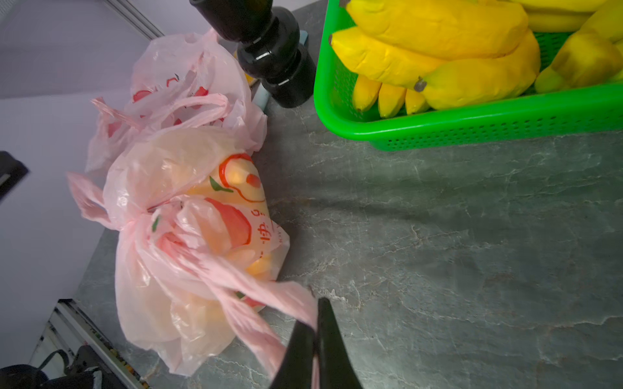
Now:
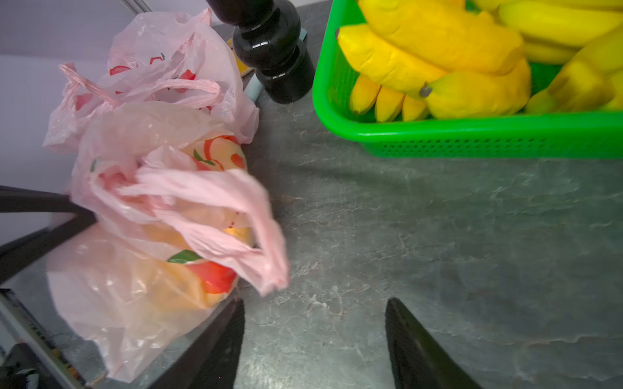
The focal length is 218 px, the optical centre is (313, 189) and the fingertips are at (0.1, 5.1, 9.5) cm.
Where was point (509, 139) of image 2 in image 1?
[516, 121]
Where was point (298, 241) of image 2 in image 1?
[314, 240]
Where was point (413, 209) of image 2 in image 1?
[424, 200]
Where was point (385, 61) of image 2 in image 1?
[380, 59]
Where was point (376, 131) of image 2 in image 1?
[377, 129]
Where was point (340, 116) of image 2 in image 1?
[341, 118]
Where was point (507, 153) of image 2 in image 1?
[518, 134]
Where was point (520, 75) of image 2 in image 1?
[527, 50]
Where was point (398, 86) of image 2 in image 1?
[396, 80]
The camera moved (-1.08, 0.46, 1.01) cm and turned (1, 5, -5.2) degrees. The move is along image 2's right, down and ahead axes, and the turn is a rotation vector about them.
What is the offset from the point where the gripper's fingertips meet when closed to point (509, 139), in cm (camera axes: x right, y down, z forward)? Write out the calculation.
Match in image 1: (516, 121)
Lens distortion: small
With the camera's turn undone = (516, 121) rotated by (-1, -5, 5.2) degrees = (487, 146)
Parallax in x = 487 - 509 = -22 px
Pixels from centre = 487 - 313 = 174 px
Depth = (focal length × move right - pixels from centre × move ahead) / parallax = (218 × (-1.08) - 174 × 1.01) / (-22) = (-235.44 - 175.74) / (-22) = -411.18 / (-22) = 18.7 cm
Right of the camera ≈ 16.9 cm
Down from the camera ≈ -3.9 cm
From the fingertips = (right, down, depth) - fingertips = (16.9, -3.9, 18.7) - (0.1, 5.1, 9.5) = (16.8, -9.0, 9.2) cm
Would closing now pinch that exact spot? no
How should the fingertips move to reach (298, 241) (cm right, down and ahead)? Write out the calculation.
Match in image 1: (314, 240)
Lens distortion: small
With the camera's turn undone = (314, 240) rotated by (-1, -5, 5.2) degrees = (290, 243)
Parallax in x = 290 - 298 = -8 px, too small to triangulate
Estimated depth ≈ 27.3 cm
Right of the camera ≈ -1.9 cm
Down from the camera ≈ 6.1 cm
From the fingertips = (right, down, depth) - fingertips = (-1.9, 6.1, 27.3) - (0.1, 5.1, 9.5) = (-2.0, 1.0, 17.8) cm
Would closing now pinch that exact spot? no
